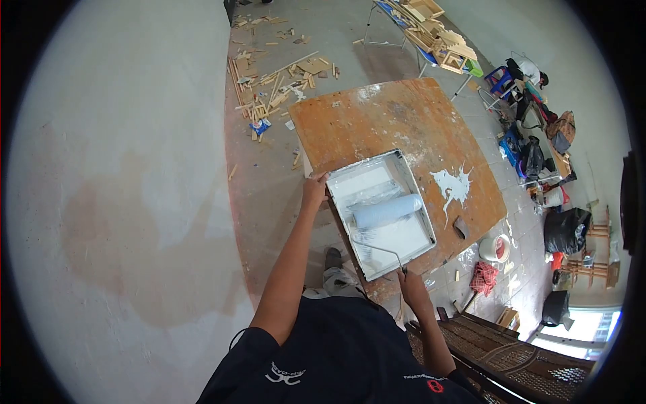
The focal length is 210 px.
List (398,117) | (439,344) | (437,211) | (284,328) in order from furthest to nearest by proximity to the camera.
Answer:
(398,117), (437,211), (439,344), (284,328)

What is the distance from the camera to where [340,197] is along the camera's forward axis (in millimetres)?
660

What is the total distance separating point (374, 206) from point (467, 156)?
54.1cm

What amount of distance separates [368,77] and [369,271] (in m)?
1.822

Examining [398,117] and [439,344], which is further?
[398,117]

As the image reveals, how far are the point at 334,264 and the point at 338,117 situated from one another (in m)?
0.978

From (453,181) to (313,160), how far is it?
0.564 meters

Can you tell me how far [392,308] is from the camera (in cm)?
129.2

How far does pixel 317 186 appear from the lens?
1.779 ft

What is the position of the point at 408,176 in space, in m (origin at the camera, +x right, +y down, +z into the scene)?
(0.288, -0.089, 0.644)

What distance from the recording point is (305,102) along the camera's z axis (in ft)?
2.463

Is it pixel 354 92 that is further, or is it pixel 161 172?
pixel 354 92

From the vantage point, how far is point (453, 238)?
666 millimetres

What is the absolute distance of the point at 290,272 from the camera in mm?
377

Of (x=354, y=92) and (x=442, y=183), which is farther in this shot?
(x=354, y=92)

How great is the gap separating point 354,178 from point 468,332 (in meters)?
1.308

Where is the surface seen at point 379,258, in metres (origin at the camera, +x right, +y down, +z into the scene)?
(0.179, 0.173, 0.609)

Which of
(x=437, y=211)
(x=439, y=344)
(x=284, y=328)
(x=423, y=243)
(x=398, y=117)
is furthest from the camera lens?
(x=398, y=117)

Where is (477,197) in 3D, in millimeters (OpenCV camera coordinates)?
(664, -23, 699)

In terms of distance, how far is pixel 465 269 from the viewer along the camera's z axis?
4.625 ft

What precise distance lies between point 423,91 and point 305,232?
0.867 meters

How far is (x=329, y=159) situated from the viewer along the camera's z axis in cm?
69.9

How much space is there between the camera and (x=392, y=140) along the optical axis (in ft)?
2.400
